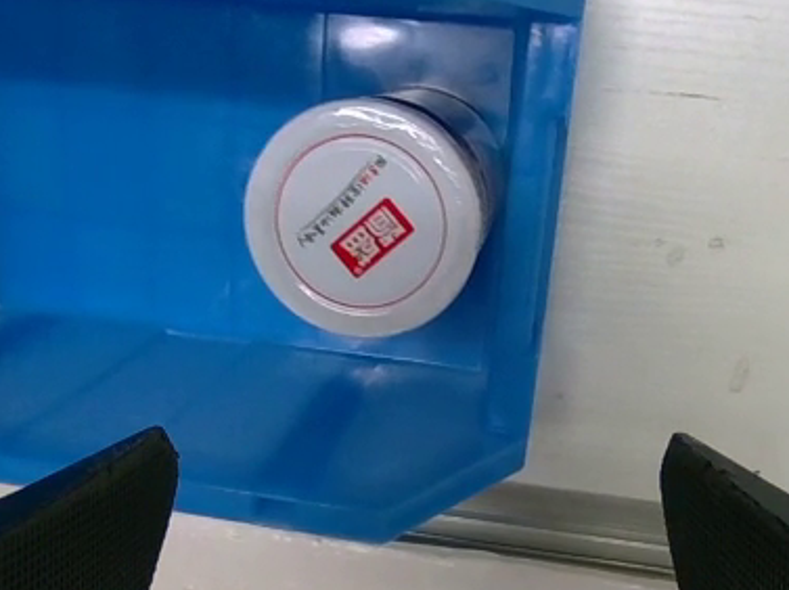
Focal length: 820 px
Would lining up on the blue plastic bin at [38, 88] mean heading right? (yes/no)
no
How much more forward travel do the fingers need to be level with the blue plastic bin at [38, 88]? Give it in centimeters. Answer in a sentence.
Looking down the gripper's axis, the fingertips are behind the blue plastic bin at [38, 88] by 18.8 centimeters.
